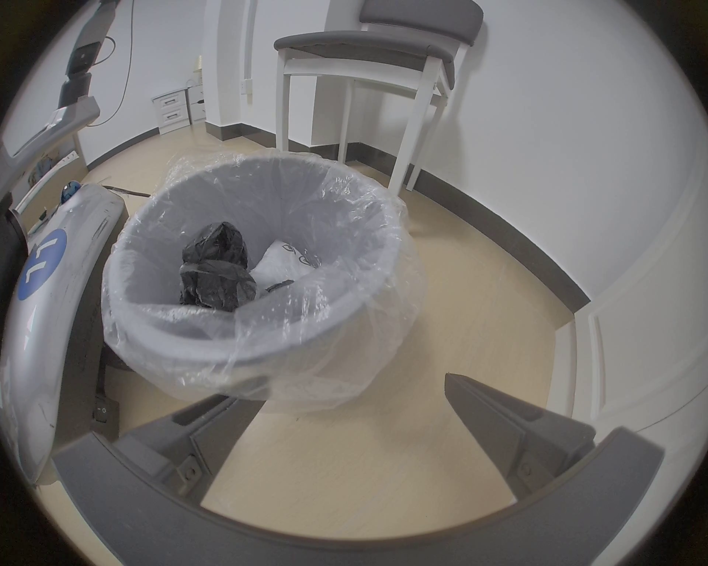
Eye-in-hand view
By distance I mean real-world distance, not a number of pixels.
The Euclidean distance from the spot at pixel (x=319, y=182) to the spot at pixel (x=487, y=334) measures 45 cm.
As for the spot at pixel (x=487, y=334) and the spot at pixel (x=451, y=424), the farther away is the spot at pixel (x=487, y=334).
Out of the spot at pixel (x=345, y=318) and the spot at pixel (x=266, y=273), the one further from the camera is the spot at pixel (x=266, y=273).
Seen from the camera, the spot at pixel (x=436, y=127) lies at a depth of 51 cm.
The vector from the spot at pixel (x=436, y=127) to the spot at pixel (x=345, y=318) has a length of 75 cm.
